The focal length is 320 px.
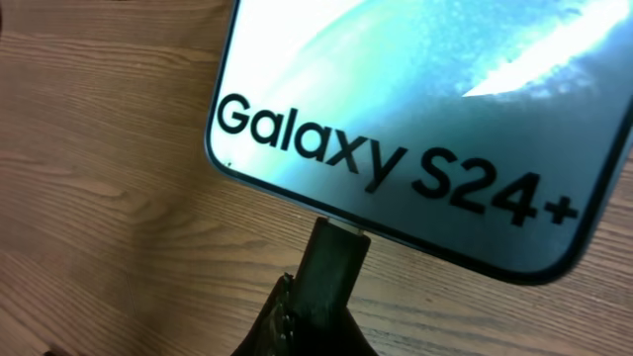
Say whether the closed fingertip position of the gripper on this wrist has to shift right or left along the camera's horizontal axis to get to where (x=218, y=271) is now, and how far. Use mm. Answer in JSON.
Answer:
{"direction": "left", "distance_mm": 88}

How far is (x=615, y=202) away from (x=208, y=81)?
332 millimetres

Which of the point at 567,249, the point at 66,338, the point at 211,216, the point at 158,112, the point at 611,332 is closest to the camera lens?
the point at 567,249

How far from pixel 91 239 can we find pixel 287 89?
39.6 cm

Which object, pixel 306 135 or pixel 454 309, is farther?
pixel 454 309

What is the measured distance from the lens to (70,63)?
1.315 feet

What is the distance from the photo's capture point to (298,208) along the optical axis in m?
0.27

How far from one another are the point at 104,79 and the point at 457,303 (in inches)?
16.89

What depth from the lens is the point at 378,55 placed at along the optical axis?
0.06 metres

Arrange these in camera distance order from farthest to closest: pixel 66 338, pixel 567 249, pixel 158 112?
1. pixel 66 338
2. pixel 158 112
3. pixel 567 249

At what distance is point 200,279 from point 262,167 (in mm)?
271

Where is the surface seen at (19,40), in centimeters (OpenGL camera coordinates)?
(-41.3, 19.2, -44.8)

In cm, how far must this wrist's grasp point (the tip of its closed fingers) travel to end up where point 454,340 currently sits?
17.7

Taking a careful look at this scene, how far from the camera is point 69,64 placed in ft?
1.32

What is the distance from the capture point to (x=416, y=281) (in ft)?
0.76

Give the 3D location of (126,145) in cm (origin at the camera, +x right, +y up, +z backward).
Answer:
(-20.7, 3.4, -35.2)

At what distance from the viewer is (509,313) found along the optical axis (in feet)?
0.69

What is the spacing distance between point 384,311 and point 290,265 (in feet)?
0.27

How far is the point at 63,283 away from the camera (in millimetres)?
373

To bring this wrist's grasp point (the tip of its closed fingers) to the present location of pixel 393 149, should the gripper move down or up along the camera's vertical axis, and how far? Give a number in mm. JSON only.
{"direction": "up", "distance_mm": 40}

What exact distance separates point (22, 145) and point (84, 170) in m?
0.13

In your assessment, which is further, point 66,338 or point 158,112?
point 66,338

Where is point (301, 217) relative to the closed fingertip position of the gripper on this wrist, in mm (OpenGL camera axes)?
(-10, 1, -173)

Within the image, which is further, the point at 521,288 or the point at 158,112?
the point at 158,112

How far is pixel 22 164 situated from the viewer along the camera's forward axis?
422 mm

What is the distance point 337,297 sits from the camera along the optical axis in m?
0.07

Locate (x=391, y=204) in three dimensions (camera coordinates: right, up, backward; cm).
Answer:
(1.5, -0.5, -6.1)
